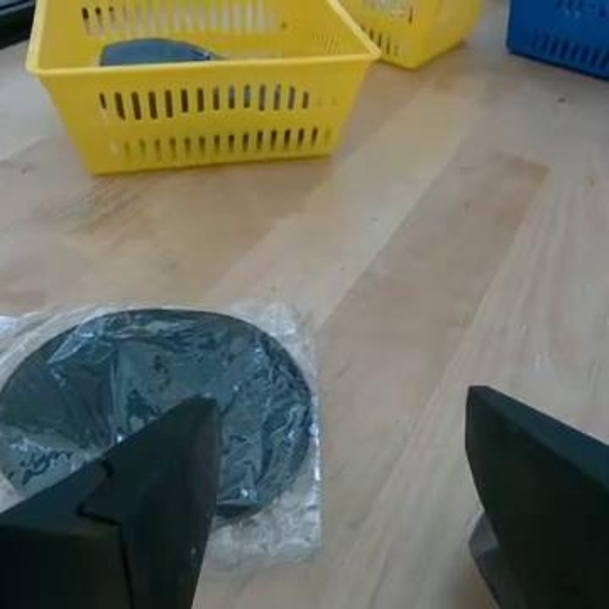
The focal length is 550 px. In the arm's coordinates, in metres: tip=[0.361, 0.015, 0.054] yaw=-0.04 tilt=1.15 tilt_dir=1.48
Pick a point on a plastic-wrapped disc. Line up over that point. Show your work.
Plastic-wrapped disc: pixel (142, 357)
Where the gripper would land: (301, 540)
Error right in the image: about -0.054 m
Error up in the image: about 0.058 m
Image right, in the arm's axes = (cos(yaw), sin(yaw)) = (cos(-0.04), sin(-0.04)) = (0.999, -0.040)
Image up, in the arm's axes = (-sin(yaw), cos(yaw)) = (0.040, 0.999)
Move = error right * image right + error up * image up = -0.054 * (0.999, -0.040) + 0.058 * (0.040, 0.999) = (-0.052, 0.060) m
Goal = tip + move = (0.361, 0.015) + (-0.052, 0.060) = (0.309, 0.075) m
Length of the move = sqrt((-0.052)^2 + 0.060^2) = 0.079 m
Lined up before the move (within 0.02 m)? 0.079 >= 0.02, so no
